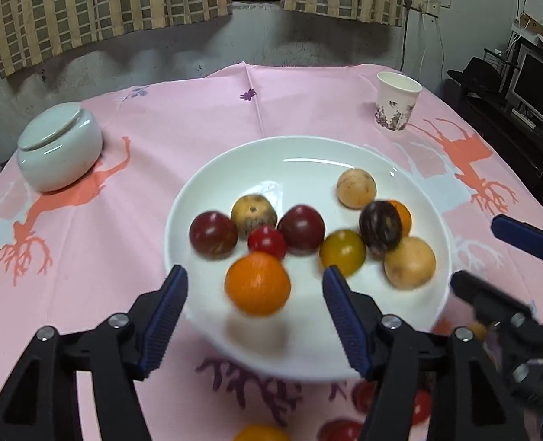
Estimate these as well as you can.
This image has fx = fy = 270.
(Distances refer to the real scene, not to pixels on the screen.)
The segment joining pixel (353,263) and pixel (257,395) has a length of 11.9 centimetres.
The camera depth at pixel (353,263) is 19.3 centimetres.
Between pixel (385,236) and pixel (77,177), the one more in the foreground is pixel (385,236).
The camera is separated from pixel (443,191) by 28.3 centimetres.
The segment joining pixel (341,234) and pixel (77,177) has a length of 32.0 centimetres.
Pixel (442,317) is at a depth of 19.2 centimetres.
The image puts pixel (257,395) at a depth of 15.7 centimetres.
